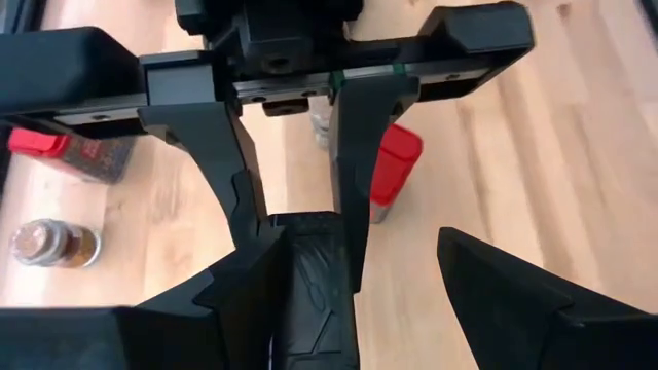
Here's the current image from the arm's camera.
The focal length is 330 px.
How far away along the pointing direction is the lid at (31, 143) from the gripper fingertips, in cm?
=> 16.9
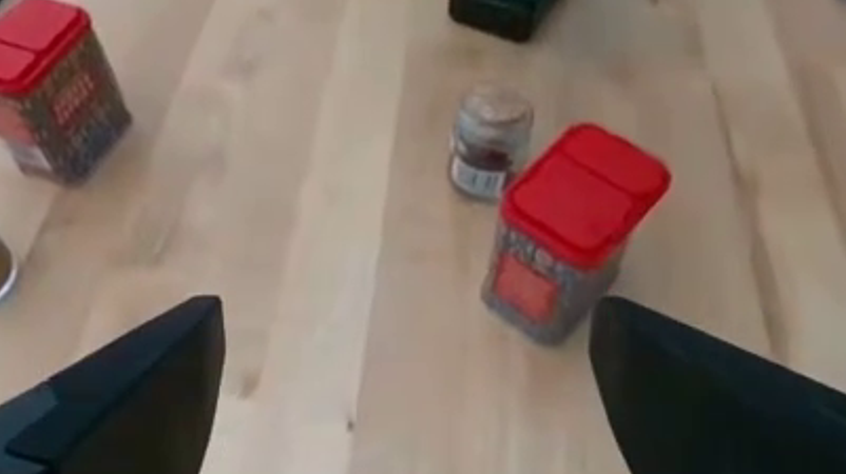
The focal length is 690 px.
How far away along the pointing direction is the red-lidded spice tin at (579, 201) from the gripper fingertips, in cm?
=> 16.0
